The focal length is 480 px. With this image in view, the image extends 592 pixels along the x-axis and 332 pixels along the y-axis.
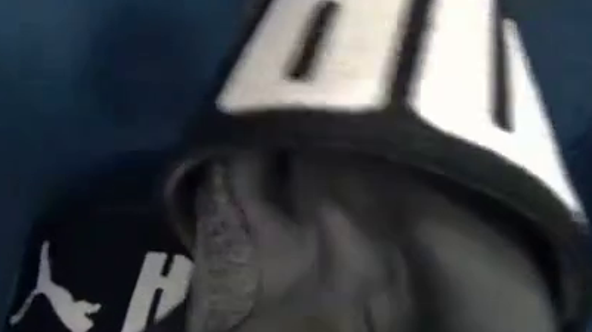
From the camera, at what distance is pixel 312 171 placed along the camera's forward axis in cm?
7.1

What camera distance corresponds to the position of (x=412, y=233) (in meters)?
0.067

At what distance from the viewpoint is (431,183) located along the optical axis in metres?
0.068

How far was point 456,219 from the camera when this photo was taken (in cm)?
6.7

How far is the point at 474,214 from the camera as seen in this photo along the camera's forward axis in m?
0.067

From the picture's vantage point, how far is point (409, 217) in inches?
2.67
